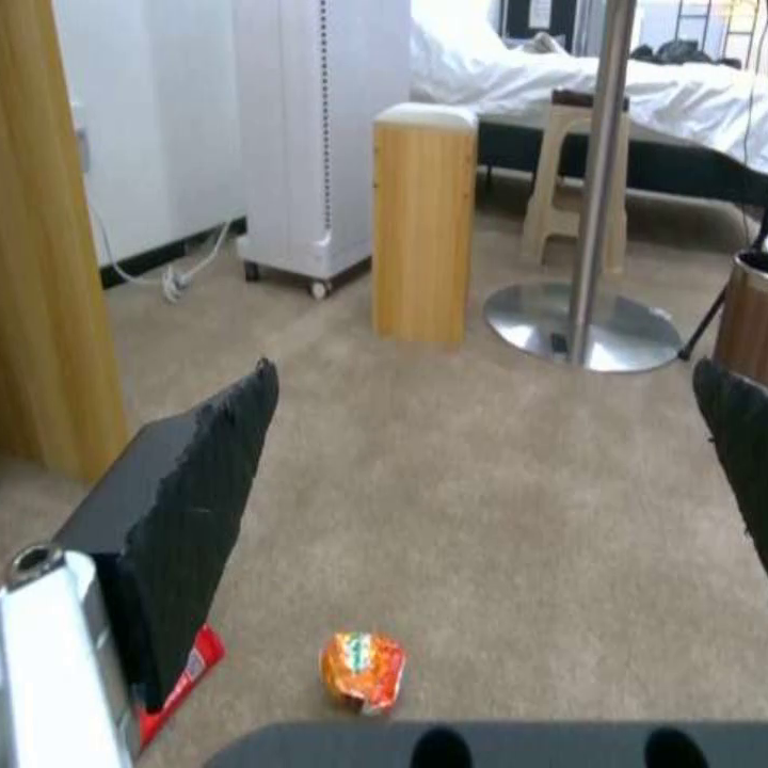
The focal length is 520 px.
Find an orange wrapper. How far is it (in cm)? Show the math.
Position in the image: (360, 662)
Opposite edges: (320, 663), (400, 680)
Size in the image = sqrt((400 - 320)**2 + (680 - 663)**2) = 82 px
True size ~ 8.9 cm
Distance = focal length * true size / size in the image = 520 * 8.9 / 82 = 56.4 cm
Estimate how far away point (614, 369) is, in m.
1.262
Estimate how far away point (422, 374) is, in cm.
119.9
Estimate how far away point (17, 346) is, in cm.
79.7
